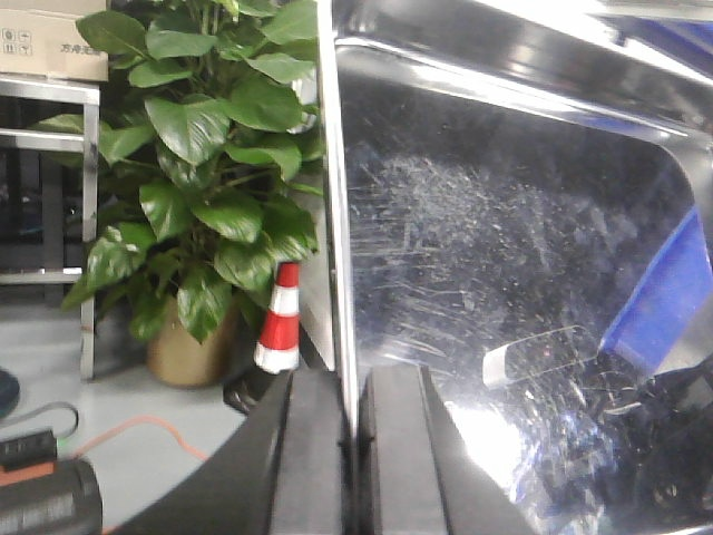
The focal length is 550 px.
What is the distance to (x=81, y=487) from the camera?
43.04 inches

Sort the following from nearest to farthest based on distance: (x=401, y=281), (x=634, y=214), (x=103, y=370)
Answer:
(x=401, y=281)
(x=634, y=214)
(x=103, y=370)

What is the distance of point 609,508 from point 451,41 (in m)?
0.21

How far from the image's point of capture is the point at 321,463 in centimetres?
8.8

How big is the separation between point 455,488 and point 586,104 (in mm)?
251

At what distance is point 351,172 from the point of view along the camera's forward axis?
0.19 metres

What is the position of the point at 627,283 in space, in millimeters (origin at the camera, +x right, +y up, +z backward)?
(144, -19, -280)

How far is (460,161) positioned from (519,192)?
36mm

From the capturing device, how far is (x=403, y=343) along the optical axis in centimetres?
20.0

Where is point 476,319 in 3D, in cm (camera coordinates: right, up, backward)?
(5.3, -2.9, -22.2)

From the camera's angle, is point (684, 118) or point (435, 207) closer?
point (435, 207)

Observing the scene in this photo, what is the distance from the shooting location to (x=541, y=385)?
0.23 meters

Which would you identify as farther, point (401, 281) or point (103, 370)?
point (103, 370)

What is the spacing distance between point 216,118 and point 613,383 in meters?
1.05

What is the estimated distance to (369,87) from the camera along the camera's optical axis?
8.72 inches

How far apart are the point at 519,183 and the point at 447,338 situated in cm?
8.6

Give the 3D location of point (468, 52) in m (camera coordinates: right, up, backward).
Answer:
(0.054, 0.084, -0.237)

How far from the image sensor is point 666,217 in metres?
0.31

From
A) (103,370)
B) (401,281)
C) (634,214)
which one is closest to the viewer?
(401,281)

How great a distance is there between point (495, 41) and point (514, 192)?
66 millimetres

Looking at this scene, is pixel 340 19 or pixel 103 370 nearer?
pixel 340 19

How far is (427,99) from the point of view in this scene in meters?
0.23

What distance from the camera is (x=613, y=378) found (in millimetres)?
254
